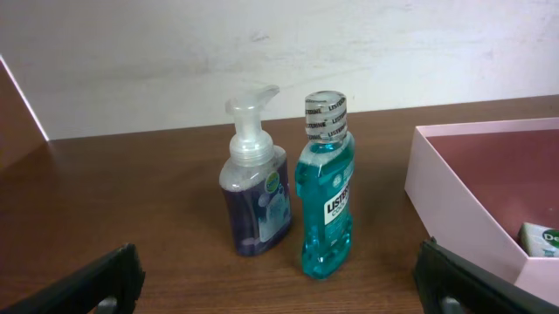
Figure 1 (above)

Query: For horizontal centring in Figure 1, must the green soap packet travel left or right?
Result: left
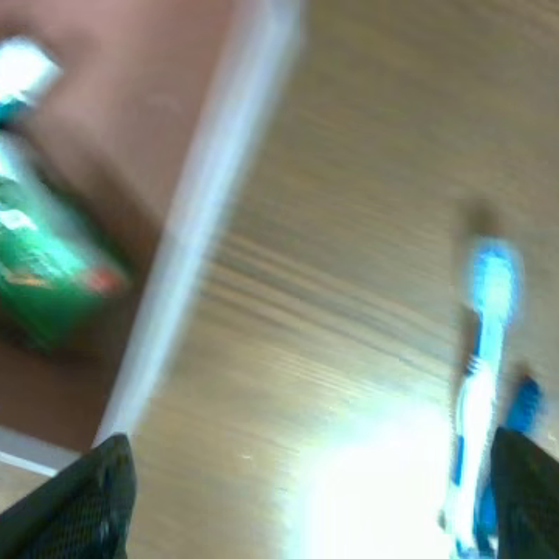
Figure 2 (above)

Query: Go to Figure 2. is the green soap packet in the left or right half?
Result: left
